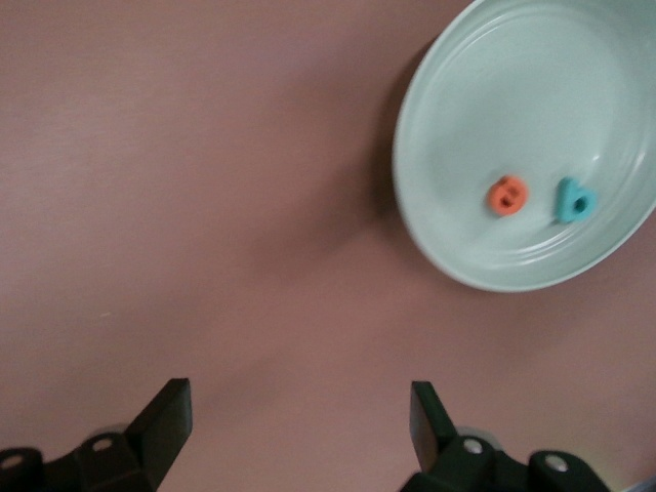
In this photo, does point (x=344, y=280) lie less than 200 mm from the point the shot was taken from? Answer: no
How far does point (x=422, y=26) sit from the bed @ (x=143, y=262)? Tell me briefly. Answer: There isn't a bed in this view.
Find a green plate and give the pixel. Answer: (x=460, y=92)
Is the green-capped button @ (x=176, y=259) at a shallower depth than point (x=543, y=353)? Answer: The camera can't see the green-capped button from here.
